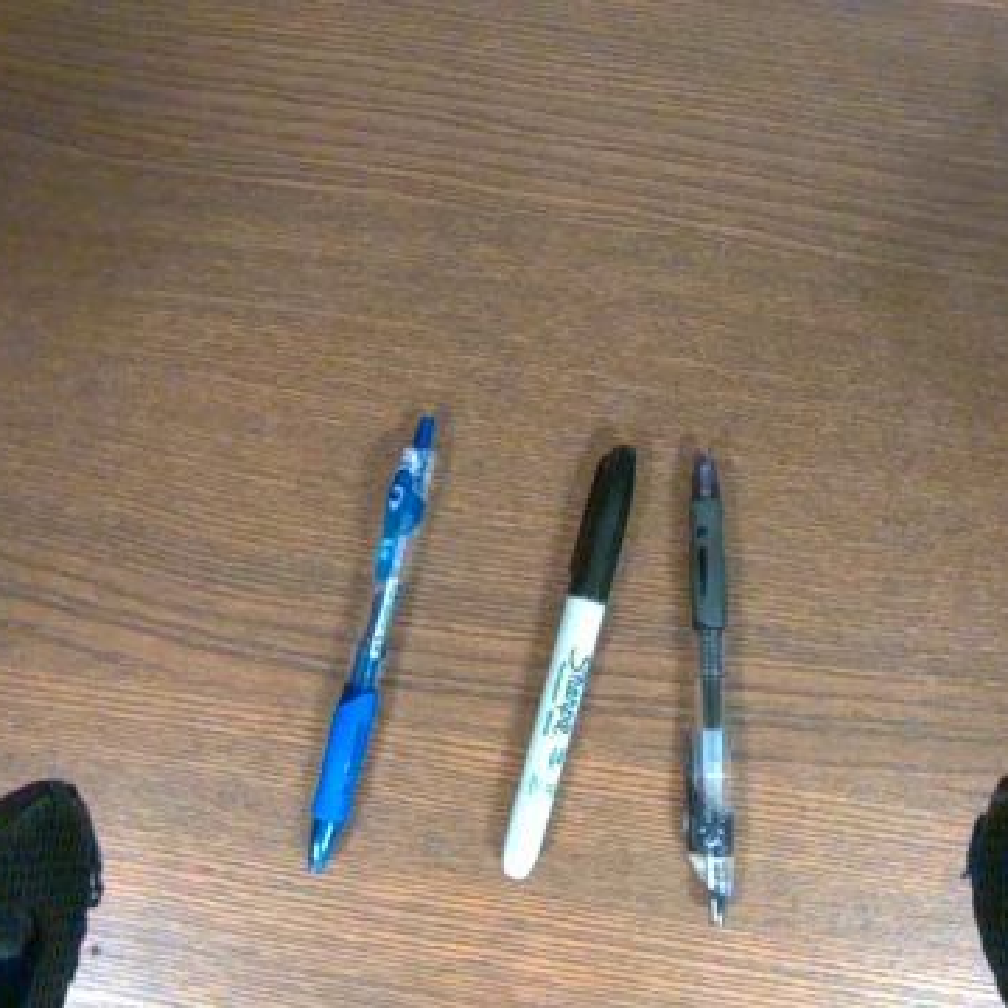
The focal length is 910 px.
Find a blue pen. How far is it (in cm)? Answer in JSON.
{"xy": [357, 712], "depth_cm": 27.7}
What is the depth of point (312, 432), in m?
0.300
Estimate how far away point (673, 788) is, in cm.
28.3
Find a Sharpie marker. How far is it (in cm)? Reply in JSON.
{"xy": [611, 491], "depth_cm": 28.8}
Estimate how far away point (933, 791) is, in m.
0.283
